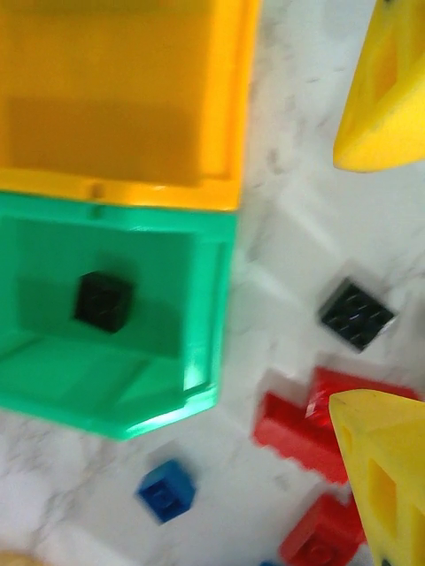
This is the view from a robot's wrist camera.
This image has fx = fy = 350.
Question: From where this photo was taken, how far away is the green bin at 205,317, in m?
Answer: 0.200 metres

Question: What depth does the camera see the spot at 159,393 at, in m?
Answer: 0.209 metres

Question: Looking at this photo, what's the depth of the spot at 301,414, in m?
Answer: 0.231 metres

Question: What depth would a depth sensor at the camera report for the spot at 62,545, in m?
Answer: 0.317 metres

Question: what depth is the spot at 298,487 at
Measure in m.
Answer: 0.253 metres

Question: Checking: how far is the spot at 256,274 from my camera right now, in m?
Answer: 0.227 metres

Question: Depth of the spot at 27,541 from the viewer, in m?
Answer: 0.326 metres

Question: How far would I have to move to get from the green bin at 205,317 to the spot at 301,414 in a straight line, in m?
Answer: 0.097 metres

